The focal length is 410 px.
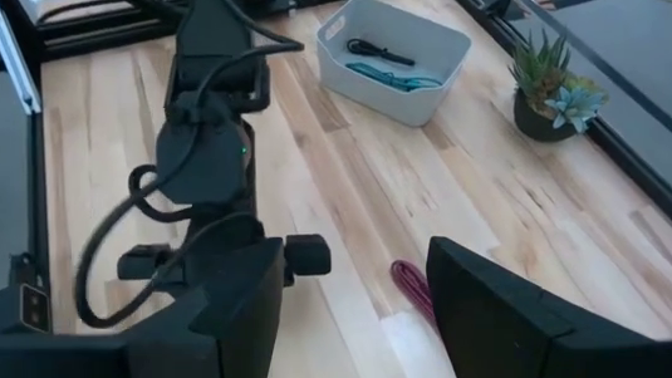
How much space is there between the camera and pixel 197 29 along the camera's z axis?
30.0cm

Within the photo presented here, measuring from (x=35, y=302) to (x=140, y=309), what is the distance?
0.315ft

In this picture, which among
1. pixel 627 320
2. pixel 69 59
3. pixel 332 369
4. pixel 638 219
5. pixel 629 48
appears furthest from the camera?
pixel 629 48

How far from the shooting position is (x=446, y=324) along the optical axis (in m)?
0.093

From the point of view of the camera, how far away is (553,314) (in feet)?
0.220

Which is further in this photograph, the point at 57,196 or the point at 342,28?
the point at 342,28

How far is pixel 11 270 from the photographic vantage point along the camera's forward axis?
0.394m

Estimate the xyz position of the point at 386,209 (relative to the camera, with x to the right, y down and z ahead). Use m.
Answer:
(0.062, 0.025, 0.510)

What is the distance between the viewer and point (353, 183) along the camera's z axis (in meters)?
0.528

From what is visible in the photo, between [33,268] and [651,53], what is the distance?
8.785ft

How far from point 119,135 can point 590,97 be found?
0.609 m

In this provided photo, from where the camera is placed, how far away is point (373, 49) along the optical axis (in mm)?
658

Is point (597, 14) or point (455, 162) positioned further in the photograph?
point (597, 14)

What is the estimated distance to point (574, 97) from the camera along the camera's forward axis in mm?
507

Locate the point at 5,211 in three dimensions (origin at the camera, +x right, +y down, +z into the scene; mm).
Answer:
(-444, 30, 526)

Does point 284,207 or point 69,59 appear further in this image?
point 69,59

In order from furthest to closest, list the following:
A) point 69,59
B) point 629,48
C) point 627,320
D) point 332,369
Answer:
point 629,48, point 69,59, point 627,320, point 332,369

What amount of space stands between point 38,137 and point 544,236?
671mm

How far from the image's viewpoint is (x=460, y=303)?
0.280 ft

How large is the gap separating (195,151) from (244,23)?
0.357ft

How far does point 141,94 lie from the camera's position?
23.18 inches

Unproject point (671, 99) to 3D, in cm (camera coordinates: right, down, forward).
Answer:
(154.5, -41.2, 191.7)
